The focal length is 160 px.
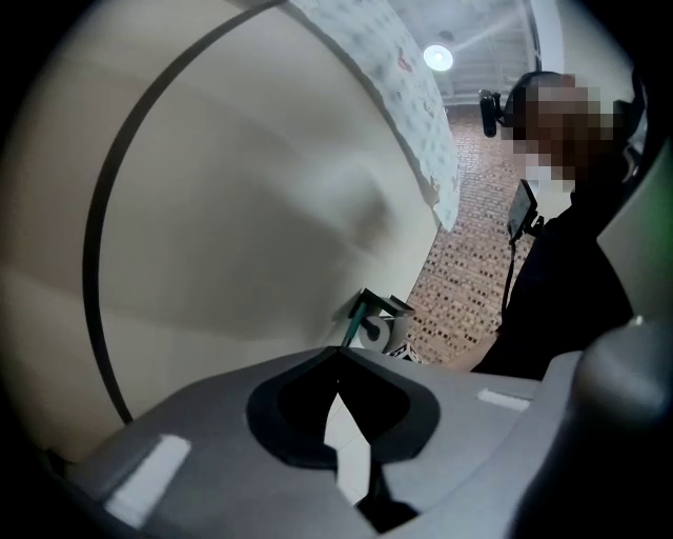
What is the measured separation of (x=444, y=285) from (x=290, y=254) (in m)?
2.375

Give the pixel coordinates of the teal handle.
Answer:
[352,325]

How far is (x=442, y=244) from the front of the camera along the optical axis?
219.0 centimetres

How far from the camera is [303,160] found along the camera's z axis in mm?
201

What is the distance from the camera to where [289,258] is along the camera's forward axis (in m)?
0.246

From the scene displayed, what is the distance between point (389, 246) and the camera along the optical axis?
0.424 meters

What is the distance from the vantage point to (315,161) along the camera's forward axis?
213 mm

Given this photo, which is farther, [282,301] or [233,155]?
[282,301]

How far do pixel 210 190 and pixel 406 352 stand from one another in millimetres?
432

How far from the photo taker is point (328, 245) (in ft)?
0.944

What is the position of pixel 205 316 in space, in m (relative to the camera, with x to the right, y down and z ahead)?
(-0.191, 0.069, 0.189)

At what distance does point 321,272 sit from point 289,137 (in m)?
0.225

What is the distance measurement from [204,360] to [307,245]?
10.59 inches

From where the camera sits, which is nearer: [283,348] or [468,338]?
[283,348]

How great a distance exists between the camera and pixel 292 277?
0.262 meters

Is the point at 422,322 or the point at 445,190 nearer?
the point at 445,190

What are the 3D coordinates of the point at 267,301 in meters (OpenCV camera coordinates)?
(-0.114, 0.054, 0.248)

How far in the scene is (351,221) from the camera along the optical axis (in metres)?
0.302
